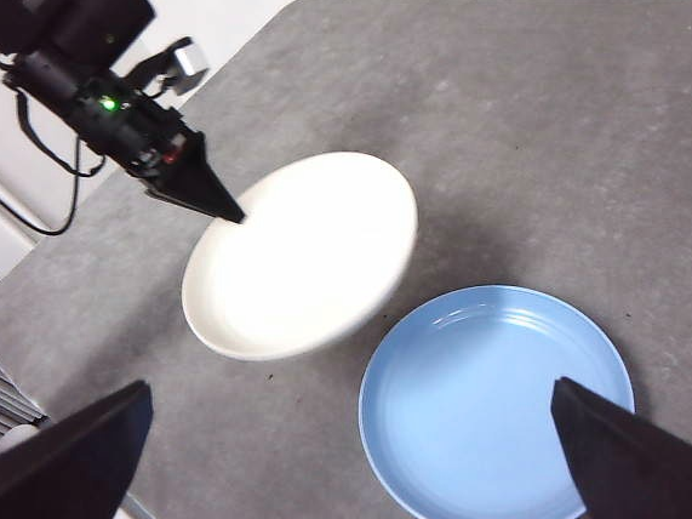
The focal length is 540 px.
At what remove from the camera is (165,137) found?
0.408 metres

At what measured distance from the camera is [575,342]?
418mm

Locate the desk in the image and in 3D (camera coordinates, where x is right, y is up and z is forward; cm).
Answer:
(536, 121), at (20.6, 14.9, 59.4)

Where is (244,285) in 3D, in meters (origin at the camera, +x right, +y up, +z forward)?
(-0.083, -0.021, 0.445)

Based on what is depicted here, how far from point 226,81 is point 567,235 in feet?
2.030

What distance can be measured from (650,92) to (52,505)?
2.073ft

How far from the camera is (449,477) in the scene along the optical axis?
1.302ft

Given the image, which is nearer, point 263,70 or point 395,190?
point 395,190

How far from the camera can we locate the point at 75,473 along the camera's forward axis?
0.094 metres

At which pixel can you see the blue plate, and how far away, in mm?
(496, 410), 414 mm

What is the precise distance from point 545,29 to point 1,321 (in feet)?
2.553

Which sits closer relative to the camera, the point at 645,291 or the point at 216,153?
the point at 645,291

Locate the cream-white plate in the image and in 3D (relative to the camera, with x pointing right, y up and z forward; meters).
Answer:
[307, 255], at (-0.031, 0.003, 0.442)

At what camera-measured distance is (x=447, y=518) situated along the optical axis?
37.5 centimetres

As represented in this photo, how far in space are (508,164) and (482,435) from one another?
11.51 inches

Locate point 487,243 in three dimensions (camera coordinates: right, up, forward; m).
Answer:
(0.135, 0.016, 0.519)

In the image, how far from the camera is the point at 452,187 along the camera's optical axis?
0.579m

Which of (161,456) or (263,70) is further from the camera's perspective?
(263,70)

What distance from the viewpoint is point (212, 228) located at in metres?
0.474

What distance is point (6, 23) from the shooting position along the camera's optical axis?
0.347m
